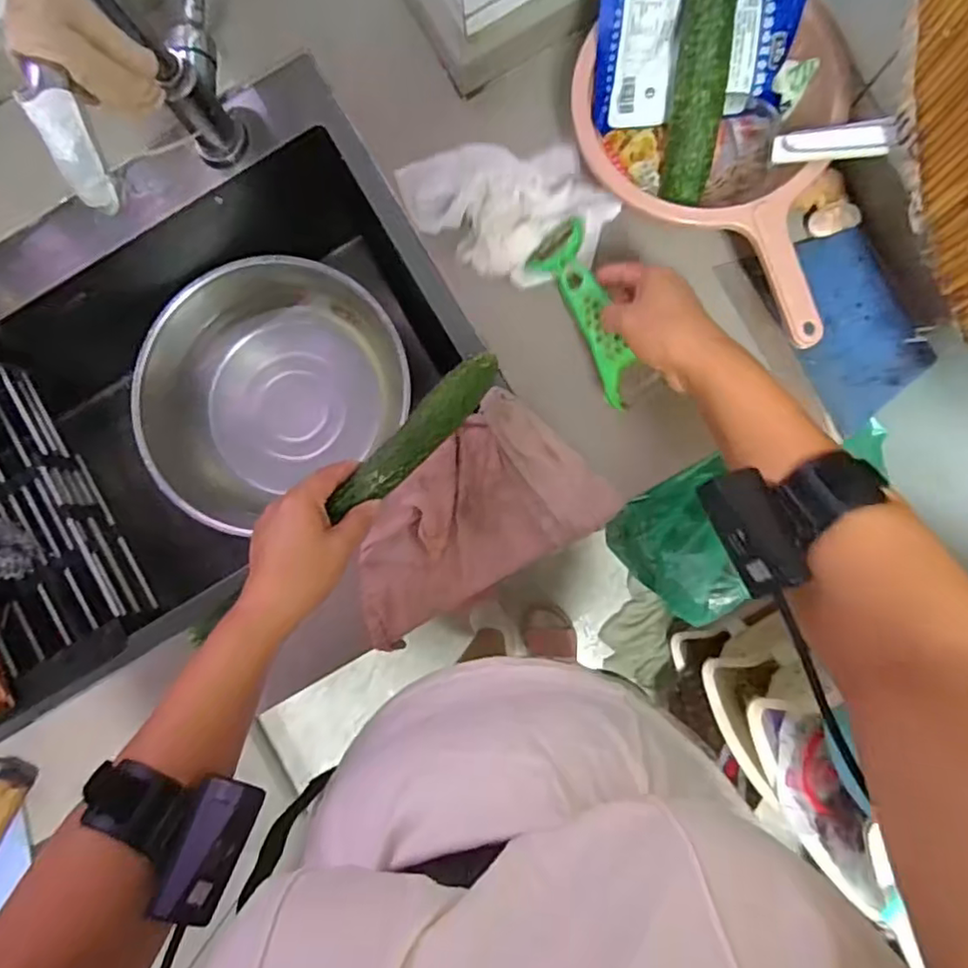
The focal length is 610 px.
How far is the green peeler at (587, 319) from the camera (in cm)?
53.6
